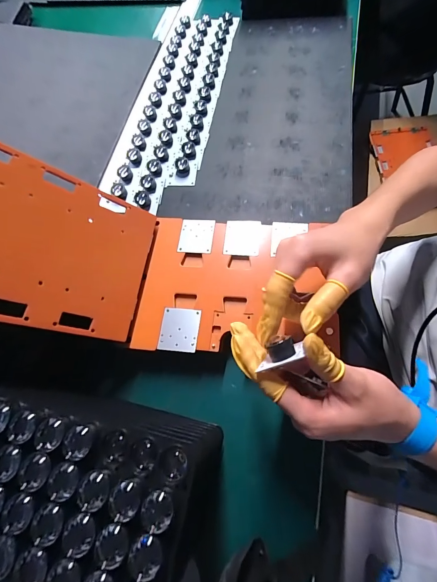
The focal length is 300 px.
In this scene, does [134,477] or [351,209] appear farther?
[351,209]

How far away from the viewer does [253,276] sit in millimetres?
369

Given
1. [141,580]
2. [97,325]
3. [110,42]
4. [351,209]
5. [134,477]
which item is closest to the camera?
[141,580]

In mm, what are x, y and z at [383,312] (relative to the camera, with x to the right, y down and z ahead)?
(265, 30, 476)

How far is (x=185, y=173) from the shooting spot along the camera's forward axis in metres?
0.456

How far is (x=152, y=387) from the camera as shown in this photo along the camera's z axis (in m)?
0.384

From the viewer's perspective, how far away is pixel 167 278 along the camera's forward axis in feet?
1.278

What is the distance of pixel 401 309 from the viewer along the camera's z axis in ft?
1.452

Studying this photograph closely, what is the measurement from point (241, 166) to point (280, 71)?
0.221 meters

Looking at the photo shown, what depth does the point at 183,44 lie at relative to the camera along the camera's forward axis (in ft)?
1.764

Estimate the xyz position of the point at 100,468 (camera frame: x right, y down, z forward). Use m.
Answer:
(-0.083, 0.124, 0.252)

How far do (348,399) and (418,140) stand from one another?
82.2 cm

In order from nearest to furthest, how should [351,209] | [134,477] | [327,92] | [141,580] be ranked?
[141,580], [134,477], [351,209], [327,92]

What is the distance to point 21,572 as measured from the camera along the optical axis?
0.238 metres

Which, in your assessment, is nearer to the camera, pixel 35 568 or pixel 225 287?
pixel 35 568

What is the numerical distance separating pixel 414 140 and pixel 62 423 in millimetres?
952

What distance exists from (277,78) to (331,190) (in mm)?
256

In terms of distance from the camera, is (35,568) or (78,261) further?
(78,261)

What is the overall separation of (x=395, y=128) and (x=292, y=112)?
509 millimetres

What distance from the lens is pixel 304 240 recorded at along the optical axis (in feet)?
0.797

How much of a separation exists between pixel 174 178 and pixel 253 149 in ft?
0.438

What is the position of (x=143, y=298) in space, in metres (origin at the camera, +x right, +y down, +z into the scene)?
(-0.089, 0.004, 0.386)

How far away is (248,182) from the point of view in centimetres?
43.5
